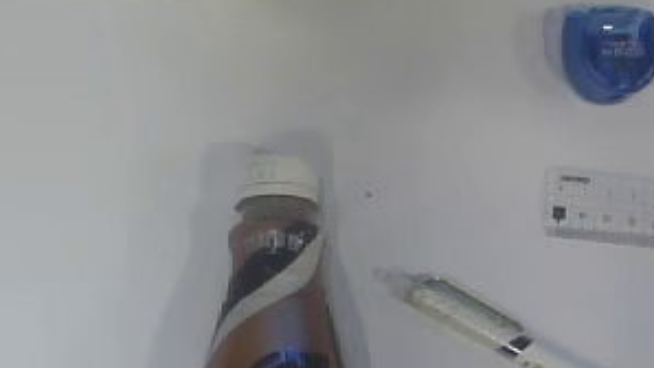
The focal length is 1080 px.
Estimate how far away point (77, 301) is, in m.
0.43
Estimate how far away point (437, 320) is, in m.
0.44
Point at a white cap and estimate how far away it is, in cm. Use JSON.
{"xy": [275, 176], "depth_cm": 41.0}
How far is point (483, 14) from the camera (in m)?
0.47
